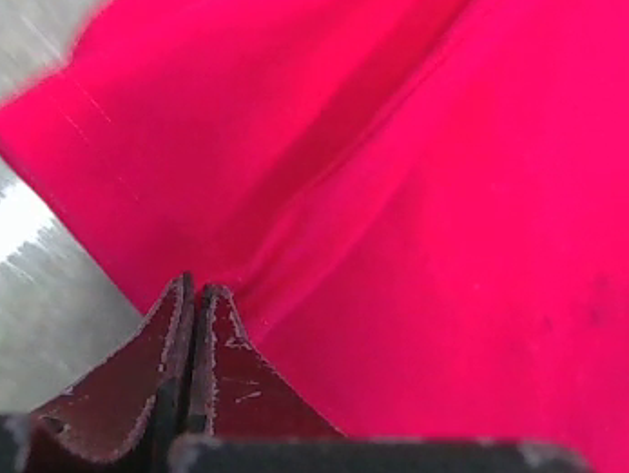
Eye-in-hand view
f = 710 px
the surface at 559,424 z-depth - 21.9cm
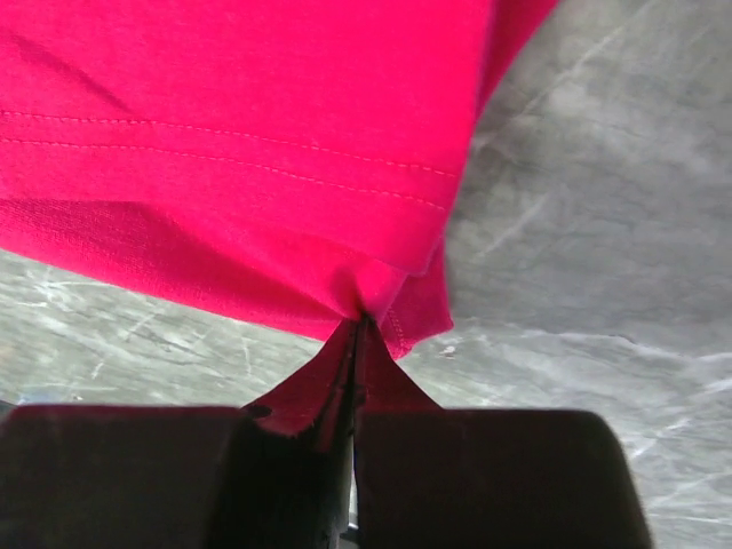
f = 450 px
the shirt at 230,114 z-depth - 10.5cm
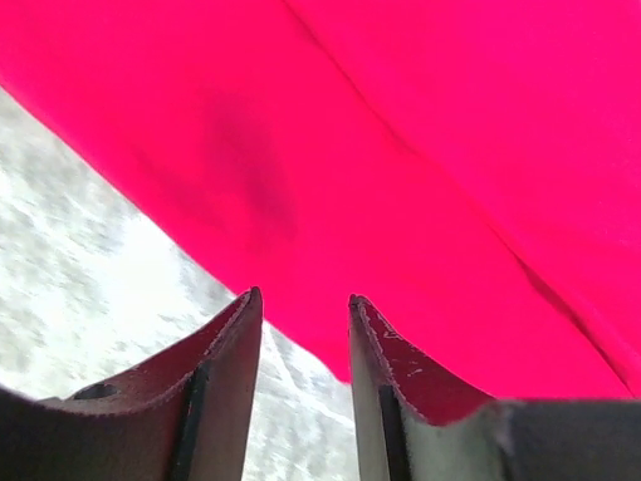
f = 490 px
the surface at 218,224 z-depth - 20.5cm
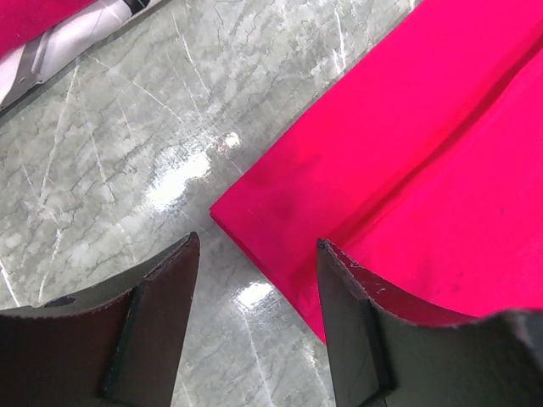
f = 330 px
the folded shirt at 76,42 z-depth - 17.0cm
